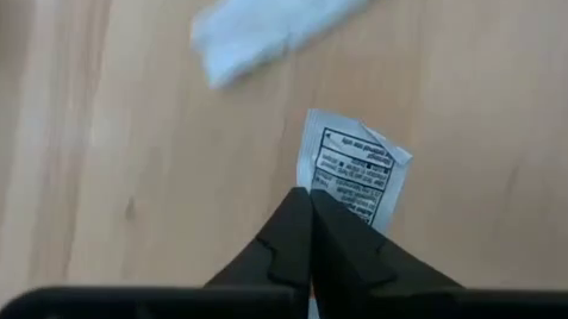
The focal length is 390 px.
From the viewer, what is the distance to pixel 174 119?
0.552ft

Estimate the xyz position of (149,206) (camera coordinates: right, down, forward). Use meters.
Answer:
(-0.061, 0.021, 0.174)

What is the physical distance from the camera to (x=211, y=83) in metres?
0.16

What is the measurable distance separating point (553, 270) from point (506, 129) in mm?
50

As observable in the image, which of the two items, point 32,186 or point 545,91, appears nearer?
point 545,91

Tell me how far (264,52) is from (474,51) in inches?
3.03

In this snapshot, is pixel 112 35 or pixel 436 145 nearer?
pixel 436 145

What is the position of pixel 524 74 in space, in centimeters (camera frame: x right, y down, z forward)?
(8.2, -2.9, 13.2)

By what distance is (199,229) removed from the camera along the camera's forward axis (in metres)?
0.17

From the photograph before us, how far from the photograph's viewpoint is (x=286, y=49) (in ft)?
0.50

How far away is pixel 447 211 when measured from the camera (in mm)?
141

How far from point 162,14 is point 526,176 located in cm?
15.6

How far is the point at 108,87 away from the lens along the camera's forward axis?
0.577ft

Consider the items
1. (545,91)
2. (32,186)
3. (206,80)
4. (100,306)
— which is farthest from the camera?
(32,186)

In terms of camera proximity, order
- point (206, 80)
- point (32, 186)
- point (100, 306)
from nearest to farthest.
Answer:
point (100, 306) → point (206, 80) → point (32, 186)

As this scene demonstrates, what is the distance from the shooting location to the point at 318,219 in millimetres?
90

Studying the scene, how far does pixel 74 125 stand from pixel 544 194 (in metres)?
0.20

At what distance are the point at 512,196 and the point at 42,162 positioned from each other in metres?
0.21

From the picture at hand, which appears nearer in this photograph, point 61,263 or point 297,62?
point 297,62

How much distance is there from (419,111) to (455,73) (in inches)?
0.70

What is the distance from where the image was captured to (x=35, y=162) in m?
0.19

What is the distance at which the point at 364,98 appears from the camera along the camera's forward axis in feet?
0.48

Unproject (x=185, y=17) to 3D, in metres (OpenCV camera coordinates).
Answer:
(-0.043, -0.061, 0.164)
